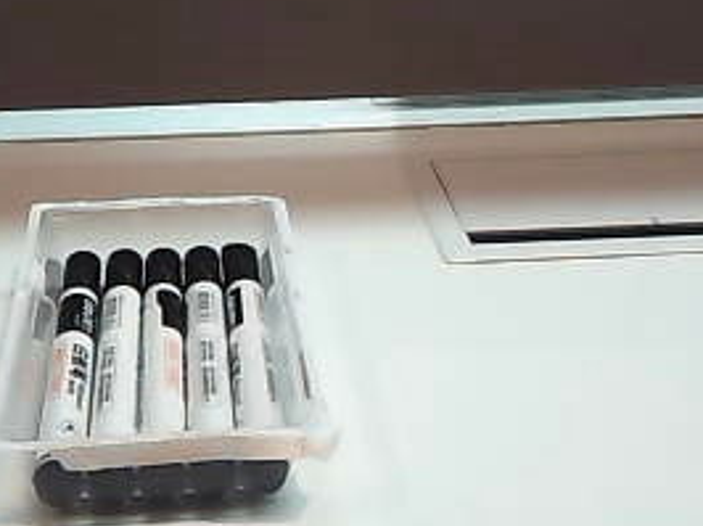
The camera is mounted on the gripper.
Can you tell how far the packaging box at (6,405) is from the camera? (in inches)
Estimated at 14.4 in.
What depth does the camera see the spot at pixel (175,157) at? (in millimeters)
It's about 606 mm away.
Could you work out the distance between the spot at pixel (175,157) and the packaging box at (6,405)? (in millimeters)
261 mm
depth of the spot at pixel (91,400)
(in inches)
The depth is 15.3 in.
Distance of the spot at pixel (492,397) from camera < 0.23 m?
no
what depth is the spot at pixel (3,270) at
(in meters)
Roughly 0.495 m from the viewpoint.
